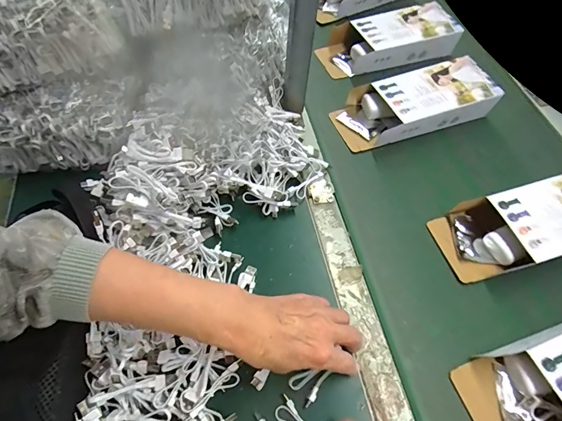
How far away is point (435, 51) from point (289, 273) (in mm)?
503

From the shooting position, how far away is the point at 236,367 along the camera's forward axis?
1.172 ft

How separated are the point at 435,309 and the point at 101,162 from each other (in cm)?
48.1

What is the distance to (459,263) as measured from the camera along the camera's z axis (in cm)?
44.6

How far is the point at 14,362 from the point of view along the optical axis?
0.309 m

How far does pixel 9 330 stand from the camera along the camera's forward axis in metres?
0.280

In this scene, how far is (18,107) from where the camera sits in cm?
43.3

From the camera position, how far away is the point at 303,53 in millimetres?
472

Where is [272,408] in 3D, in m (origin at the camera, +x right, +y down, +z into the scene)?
(-0.009, 0.199, 0.349)

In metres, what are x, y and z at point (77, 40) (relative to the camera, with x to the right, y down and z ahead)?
(-0.245, -0.204, 0.417)

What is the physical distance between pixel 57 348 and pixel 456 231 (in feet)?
1.578

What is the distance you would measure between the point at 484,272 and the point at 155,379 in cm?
40.0

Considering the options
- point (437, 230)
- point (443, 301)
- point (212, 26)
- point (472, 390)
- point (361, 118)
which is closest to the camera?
point (472, 390)

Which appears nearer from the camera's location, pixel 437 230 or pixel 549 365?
pixel 549 365

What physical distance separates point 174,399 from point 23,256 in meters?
0.188

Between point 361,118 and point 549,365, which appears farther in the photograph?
point 361,118

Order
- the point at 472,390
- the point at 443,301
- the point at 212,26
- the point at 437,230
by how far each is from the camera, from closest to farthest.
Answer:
1. the point at 472,390
2. the point at 443,301
3. the point at 437,230
4. the point at 212,26

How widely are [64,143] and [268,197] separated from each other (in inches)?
10.63

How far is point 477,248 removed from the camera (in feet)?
1.514

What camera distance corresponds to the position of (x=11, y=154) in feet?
1.470

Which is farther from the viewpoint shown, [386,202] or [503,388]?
[386,202]

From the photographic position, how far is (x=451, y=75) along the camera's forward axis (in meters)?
0.562

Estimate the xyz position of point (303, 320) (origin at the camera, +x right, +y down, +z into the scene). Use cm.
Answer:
(2.0, 9.9, 31.4)
